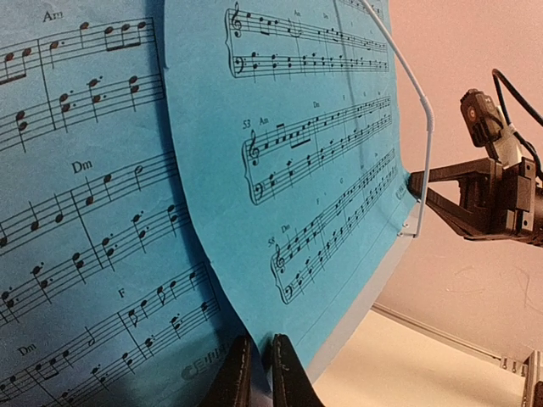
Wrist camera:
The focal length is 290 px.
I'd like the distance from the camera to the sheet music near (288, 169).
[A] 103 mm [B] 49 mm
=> [A]
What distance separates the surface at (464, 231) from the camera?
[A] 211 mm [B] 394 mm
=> [A]
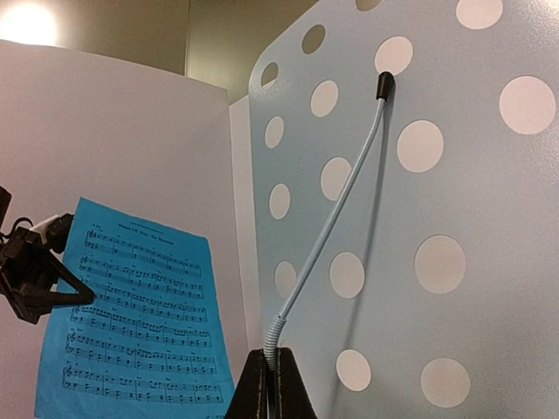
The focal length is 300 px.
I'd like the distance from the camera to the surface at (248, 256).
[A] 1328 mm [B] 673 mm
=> [B]
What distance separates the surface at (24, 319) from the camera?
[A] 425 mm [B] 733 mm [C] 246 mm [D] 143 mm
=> [C]
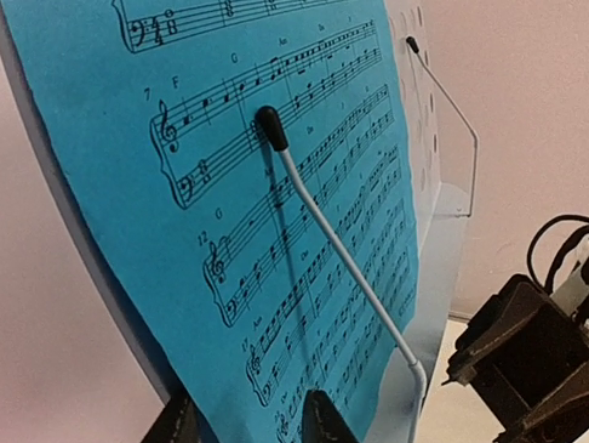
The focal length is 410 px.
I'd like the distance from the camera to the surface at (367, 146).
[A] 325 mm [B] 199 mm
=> [B]
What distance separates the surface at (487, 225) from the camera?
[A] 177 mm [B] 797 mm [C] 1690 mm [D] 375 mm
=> [B]
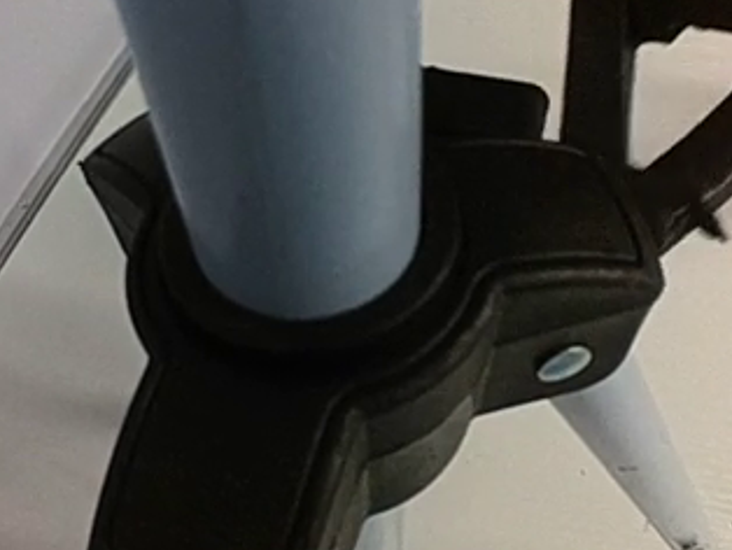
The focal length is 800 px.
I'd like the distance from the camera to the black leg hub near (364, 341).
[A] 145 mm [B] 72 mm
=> [B]
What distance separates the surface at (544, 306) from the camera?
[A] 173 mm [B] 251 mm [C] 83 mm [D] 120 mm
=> [C]
